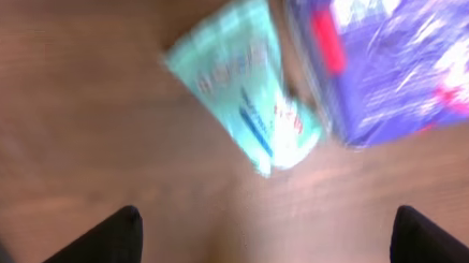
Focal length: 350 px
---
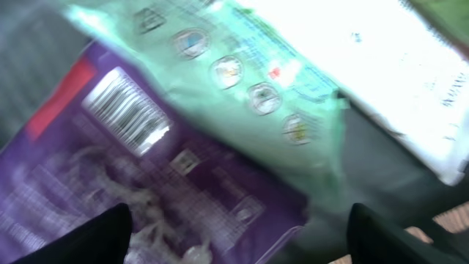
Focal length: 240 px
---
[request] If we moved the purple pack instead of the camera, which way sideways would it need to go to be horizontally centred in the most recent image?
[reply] right
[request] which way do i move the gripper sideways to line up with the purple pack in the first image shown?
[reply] right
